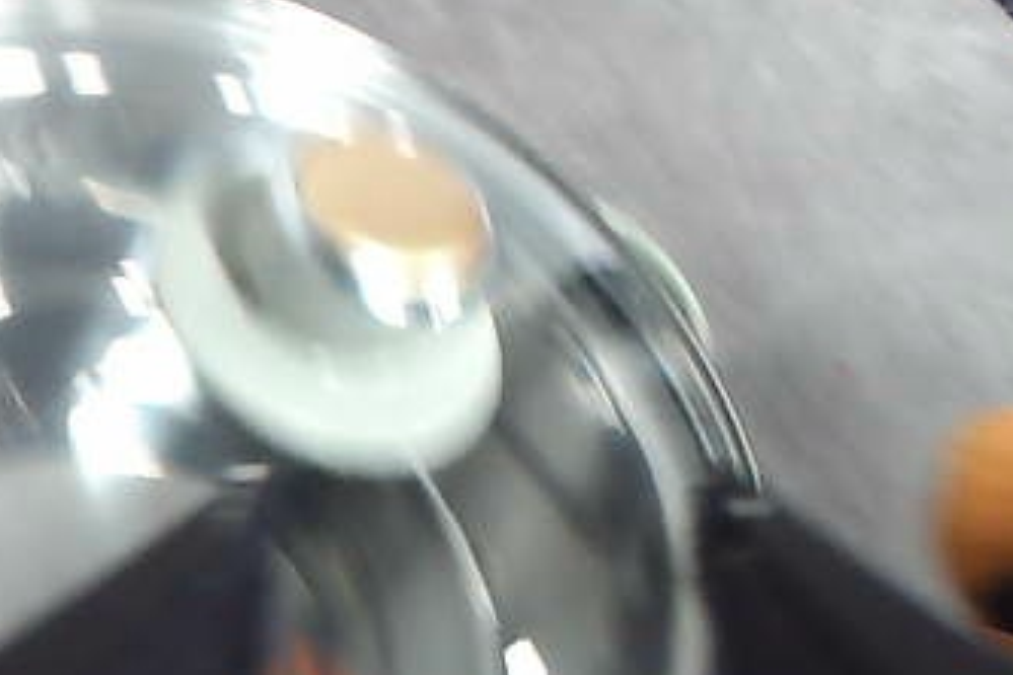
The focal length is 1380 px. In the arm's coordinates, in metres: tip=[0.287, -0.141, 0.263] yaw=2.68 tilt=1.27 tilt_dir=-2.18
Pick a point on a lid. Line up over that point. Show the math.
Lid: pixel (98, 354)
Spot straight below the gripper: below the image
Gap right in the image ≈ -0.027 m
Gap up in the image ≈ 0.178 m
Image right, in the arm's axes = (cos(yaw), sin(yaw)) = (cos(2.68), sin(2.68)) = (-0.895, 0.445)
Image up, in the arm's axes = (-sin(yaw), cos(yaw)) = (-0.445, -0.895)
Move = gap right × image right + gap up × image up = -0.027 × (-0.895, 0.445) + 0.178 × (-0.445, -0.895) = (-0.055, -0.171) m
Target = tip + move = (0.287, -0.141) + (-0.055, -0.171) = (0.232, -0.312) m
Distance to move = √((-0.055)² + (-0.171)²) = 0.180 m
Already lined up (within 0.02 m)? 0.180 ≥ 0.02, so no
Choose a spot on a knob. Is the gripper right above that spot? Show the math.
Knob: pixel (363, 263)
Spot straight below the gripper: below the image
Gap right in the image ≈ 0.003 m
Gap up in the image ≈ 0.095 m
Image right, in the arm's axes = (cos(yaw), sin(yaw)) = (cos(2.68), sin(2.68)) = (-0.895, 0.445)
Image up, in the arm's axes = (-sin(yaw), cos(yaw)) = (-0.445, -0.895)
Move = gap right × image right + gap up × image up = 0.003 × (-0.895, 0.445) + 0.095 × (-0.445, -0.895) = (-0.045, -0.084) m
Target = tip + move = (0.287, -0.141) + (-0.045, -0.084) = (0.242, -0.225) m
Distance to move = √((-0.045)² + (-0.084)²) = 0.095 m
Lined up (within 0.02 m)? 0.095 ≥ 0.02, so no
